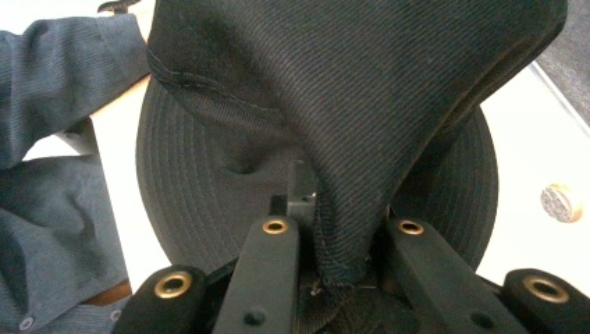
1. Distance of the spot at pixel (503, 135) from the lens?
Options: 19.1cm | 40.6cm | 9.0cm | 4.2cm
40.6cm
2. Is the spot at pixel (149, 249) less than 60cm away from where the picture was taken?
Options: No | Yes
Yes
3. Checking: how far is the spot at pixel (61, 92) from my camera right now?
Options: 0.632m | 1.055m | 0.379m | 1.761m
0.379m
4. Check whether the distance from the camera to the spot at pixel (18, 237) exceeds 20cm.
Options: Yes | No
Yes
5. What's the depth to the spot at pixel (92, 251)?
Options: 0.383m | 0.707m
0.383m
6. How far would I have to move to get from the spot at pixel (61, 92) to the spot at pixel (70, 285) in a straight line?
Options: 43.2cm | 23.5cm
23.5cm
